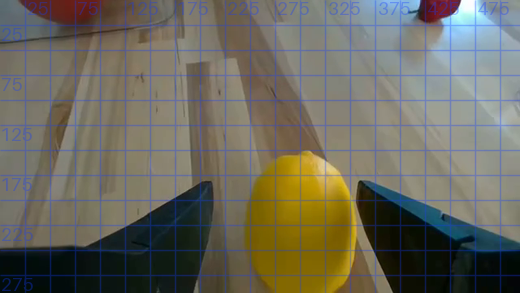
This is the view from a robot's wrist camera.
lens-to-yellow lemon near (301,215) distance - 11 cm
